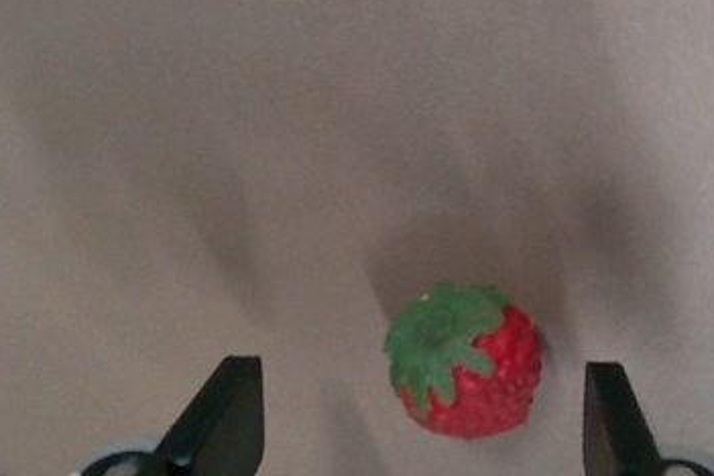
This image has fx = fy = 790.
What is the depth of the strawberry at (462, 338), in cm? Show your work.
True span ~ 3.0 cm
Edges: (462, 285), (462, 436)
Apparent span = 436 - 285 = 151 px
Distance = focal length * true span / apparent span = 790 * 3.0 / 151 = 15.7 cm
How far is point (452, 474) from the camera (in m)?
0.183
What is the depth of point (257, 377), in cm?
15.2
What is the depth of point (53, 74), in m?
0.190
